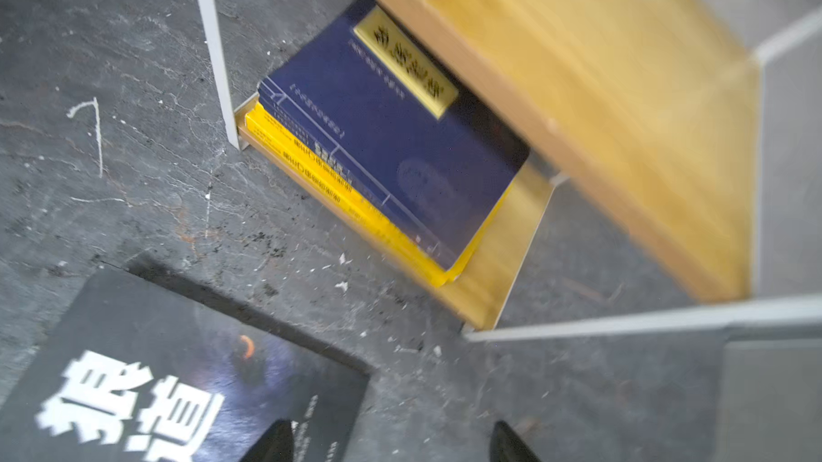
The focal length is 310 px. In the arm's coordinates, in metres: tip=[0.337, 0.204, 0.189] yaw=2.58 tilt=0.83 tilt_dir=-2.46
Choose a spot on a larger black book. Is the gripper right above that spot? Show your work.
Larger black book: pixel (154, 387)
Going straight down, the gripper lands at: (317, 391)
Offset right in the image ≈ -0.112 m
Offset up in the image ≈ 0.007 m
Image right, in the arm's axes = (cos(yaw), sin(yaw)) = (cos(2.58), sin(2.58)) = (-0.846, 0.533)
Image up, in the arm's axes = (-sin(yaw), cos(yaw)) = (-0.533, -0.846)
Move = offset right × image right + offset up × image up = -0.112 × (-0.846, 0.533) + 0.007 × (-0.533, -0.846) = (0.091, -0.066) m
New position = tip + move = (0.337, 0.204) + (0.091, -0.066) = (0.428, 0.138) m
Length of the move = √(0.091² + (-0.066)²) = 0.112 m
Lined up (within 0.02 m)? 0.112 ≥ 0.02, so no
